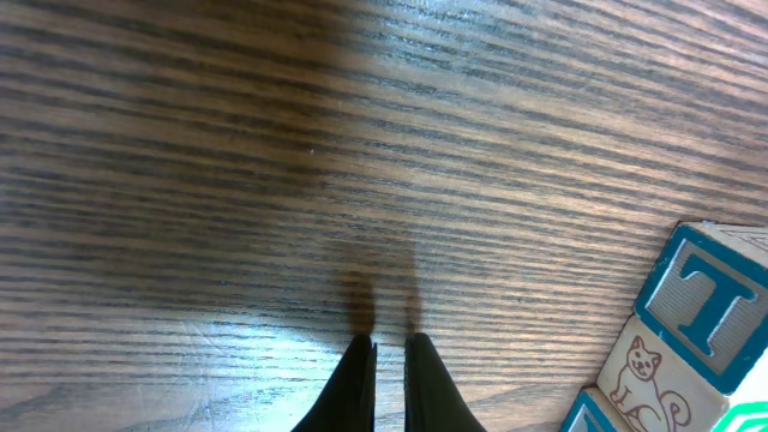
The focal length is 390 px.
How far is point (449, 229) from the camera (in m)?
0.087
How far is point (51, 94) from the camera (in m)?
0.061
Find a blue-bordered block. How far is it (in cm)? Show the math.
Pixel: (702, 300)
Edge pixels: (701, 223), (701, 376)
Span in the image = 376 - 223 = 153 px
Actual span ~ 3.6 cm
Distance from the camera = focal length * actual span / span in the image = 390 * 3.6 / 153 = 9.2 cm
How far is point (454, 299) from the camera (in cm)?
9.7
